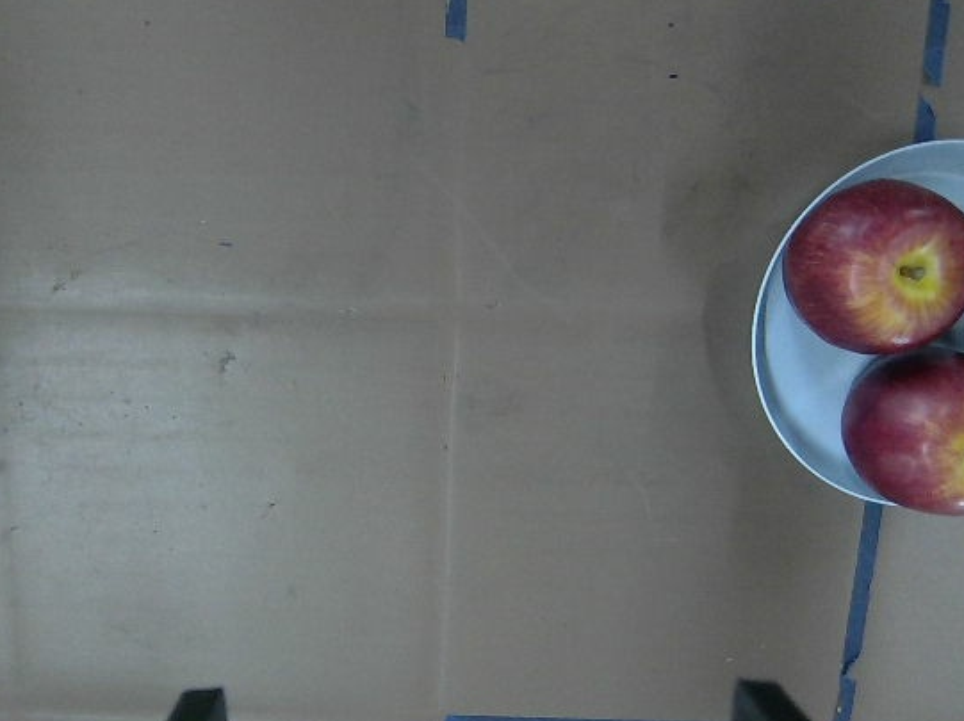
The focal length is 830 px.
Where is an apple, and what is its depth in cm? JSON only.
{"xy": [882, 259], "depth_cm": 35.6}
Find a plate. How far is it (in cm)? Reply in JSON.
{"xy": [804, 378], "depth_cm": 42.9}
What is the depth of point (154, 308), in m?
0.437
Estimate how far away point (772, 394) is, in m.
0.426
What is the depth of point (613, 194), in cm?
42.2
